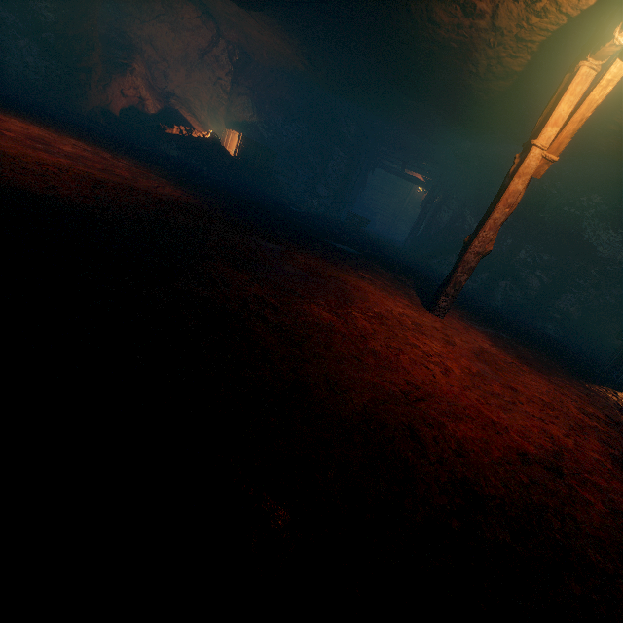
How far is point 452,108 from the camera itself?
355 inches

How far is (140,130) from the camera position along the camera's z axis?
1277cm

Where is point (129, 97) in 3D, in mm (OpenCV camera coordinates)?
(-6985, -8221, 11984)

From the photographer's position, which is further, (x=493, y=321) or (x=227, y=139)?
(x=227, y=139)

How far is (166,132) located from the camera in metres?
12.0

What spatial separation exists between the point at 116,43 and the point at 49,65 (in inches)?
99.7

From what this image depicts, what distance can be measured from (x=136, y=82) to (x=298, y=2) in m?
7.36

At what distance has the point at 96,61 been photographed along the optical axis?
33.8ft

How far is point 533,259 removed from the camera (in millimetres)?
11742

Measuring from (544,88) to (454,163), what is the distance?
28.7 feet

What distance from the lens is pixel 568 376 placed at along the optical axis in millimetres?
5566

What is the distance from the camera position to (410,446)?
5.88ft

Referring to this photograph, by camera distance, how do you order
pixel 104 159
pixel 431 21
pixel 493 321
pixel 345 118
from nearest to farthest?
pixel 104 159, pixel 431 21, pixel 493 321, pixel 345 118

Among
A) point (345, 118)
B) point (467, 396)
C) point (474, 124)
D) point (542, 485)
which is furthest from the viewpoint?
point (345, 118)

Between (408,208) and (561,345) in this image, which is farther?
(408,208)

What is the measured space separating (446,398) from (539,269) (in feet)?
38.9

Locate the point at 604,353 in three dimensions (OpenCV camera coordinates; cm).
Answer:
(933, 135, 994)

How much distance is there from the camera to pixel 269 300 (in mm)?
2877

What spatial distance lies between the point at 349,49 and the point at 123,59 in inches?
328

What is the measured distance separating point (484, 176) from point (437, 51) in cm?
712

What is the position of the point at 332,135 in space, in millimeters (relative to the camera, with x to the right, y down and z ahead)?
(1097, -9210, 16328)

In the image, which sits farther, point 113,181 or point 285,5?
point 285,5

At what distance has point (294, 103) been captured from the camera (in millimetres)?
15531
